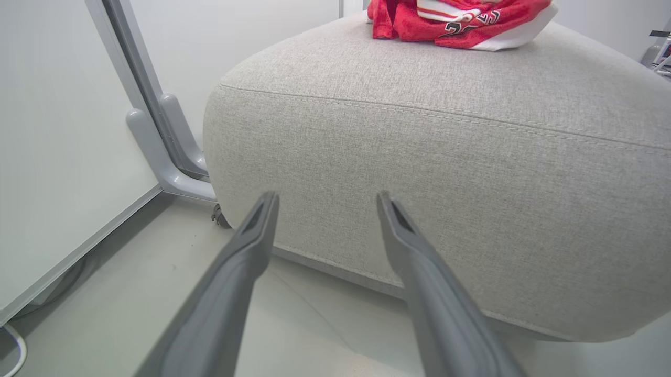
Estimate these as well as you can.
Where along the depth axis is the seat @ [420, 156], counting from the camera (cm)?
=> 21.9 centimeters
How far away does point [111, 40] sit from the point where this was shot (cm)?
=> 40.9 centimeters
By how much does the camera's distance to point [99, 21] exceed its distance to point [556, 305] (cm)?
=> 14.9 centimeters
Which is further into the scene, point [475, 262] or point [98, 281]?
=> Point [98, 281]
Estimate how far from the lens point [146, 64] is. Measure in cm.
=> 47.2 centimeters
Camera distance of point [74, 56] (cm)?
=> 36.4 centimeters
